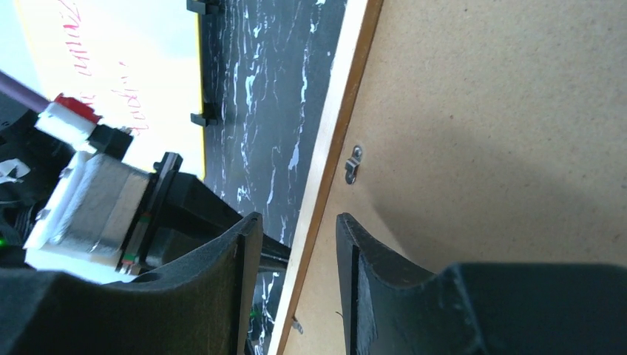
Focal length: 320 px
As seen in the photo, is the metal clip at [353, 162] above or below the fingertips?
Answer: The metal clip at [353, 162] appears above the fingertips in the photo.
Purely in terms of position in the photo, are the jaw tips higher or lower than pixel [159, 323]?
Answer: The jaw tips are higher in the photo.
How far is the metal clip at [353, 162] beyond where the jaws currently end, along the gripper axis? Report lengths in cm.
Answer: 3.4 centimeters from the fingertips.
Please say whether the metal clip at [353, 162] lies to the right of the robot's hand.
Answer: yes
